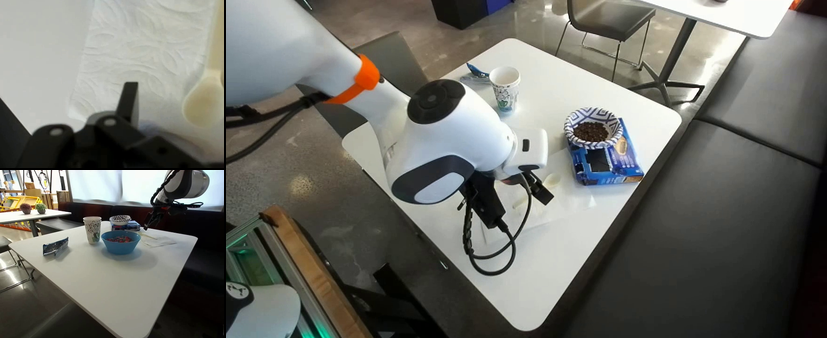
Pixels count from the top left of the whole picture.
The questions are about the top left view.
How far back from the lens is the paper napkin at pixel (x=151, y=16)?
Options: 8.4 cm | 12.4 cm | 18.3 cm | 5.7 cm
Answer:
18.3 cm
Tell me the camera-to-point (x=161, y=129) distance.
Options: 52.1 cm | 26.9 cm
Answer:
26.9 cm
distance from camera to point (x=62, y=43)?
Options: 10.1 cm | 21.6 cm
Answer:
21.6 cm
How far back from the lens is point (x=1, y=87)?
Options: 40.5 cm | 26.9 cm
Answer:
26.9 cm
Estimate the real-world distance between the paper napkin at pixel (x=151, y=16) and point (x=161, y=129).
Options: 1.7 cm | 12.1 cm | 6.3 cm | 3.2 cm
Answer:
12.1 cm
